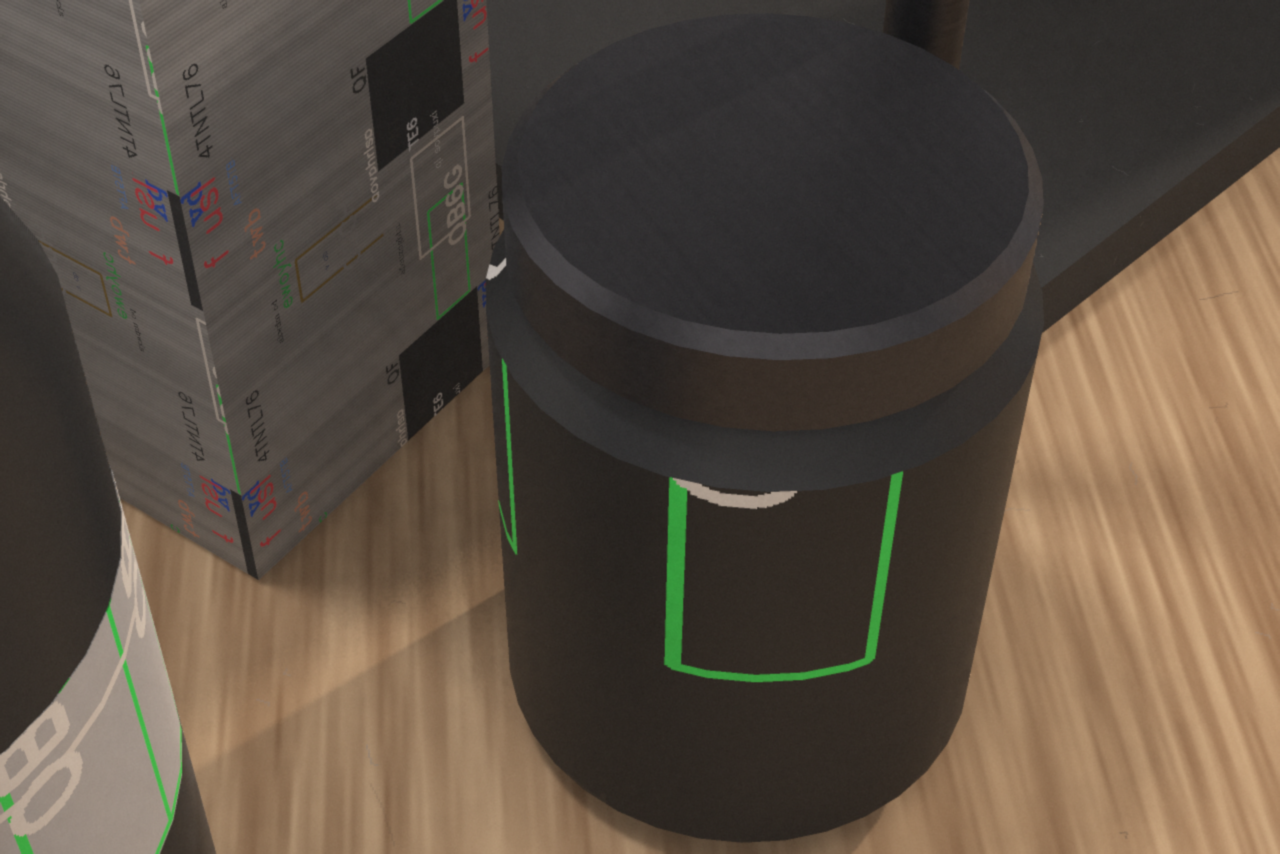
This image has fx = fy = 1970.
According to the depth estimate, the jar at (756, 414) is 21.8 cm from the camera.
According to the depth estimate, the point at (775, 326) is 21.3 cm from the camera.
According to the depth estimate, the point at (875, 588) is 23.9 cm from the camera.
